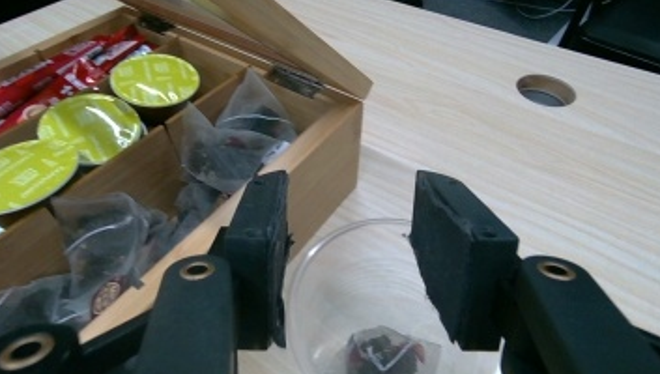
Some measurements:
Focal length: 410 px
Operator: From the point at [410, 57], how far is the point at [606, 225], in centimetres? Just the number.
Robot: 22.9
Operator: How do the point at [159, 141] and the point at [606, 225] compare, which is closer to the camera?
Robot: point at [159, 141]
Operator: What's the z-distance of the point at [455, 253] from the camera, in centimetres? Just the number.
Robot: 7.8
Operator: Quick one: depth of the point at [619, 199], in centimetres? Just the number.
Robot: 28.7
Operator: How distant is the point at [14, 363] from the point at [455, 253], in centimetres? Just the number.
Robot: 7.1
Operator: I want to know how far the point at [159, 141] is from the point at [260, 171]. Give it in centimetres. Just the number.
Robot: 6.7
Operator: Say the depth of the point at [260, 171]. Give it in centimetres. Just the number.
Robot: 19.6
